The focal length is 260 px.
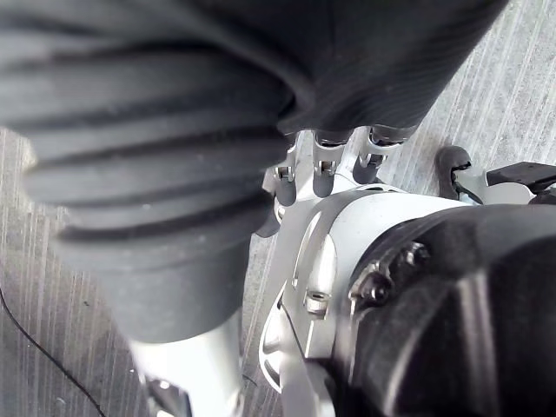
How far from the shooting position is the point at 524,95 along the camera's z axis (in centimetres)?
58.4

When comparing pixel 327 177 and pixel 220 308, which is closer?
pixel 220 308

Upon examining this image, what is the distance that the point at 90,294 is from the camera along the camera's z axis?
76.6 centimetres

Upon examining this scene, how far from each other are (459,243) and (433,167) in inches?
26.49

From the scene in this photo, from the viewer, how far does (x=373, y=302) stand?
0.083 m

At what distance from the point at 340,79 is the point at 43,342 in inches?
45.54

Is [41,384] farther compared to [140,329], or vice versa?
[41,384]

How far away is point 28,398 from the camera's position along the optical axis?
946mm

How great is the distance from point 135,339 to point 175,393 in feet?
0.074

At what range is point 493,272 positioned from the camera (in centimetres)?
6.4

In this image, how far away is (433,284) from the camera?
0.072 meters

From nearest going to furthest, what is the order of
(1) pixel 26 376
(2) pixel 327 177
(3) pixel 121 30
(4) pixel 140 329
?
(3) pixel 121 30 < (4) pixel 140 329 < (2) pixel 327 177 < (1) pixel 26 376

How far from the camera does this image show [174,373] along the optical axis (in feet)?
0.222

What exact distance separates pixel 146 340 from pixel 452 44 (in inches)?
4.37

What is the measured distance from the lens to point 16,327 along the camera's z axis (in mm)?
805

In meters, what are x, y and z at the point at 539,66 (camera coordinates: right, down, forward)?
(0.592, -0.341, 0.561)

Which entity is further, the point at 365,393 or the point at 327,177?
the point at 327,177

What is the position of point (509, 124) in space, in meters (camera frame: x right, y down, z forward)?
(0.558, -0.225, 0.610)

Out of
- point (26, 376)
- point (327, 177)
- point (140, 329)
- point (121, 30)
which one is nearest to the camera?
point (121, 30)

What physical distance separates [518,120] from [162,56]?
84.6 cm

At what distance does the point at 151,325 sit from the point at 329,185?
142 millimetres

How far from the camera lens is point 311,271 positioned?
11.6cm

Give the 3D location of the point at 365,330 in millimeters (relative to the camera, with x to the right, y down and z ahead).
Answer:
(29, 34, 81)
